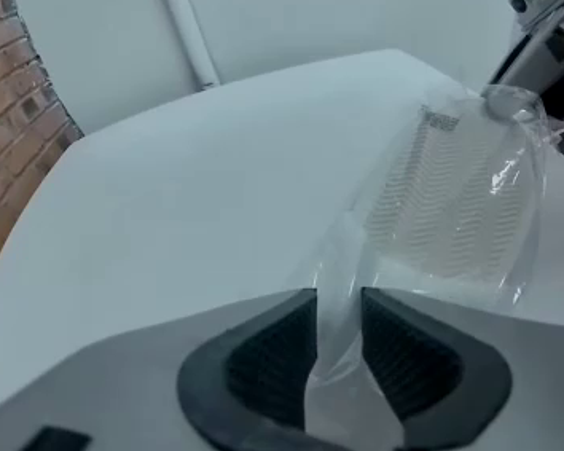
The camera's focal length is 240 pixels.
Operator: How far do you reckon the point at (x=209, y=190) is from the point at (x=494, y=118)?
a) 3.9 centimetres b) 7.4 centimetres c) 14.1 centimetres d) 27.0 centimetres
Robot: d)
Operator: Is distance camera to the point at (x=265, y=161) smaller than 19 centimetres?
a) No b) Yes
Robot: a)
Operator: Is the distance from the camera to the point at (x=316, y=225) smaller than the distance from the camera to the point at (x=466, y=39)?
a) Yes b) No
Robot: a)
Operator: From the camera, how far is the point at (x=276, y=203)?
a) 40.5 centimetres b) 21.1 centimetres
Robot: b)
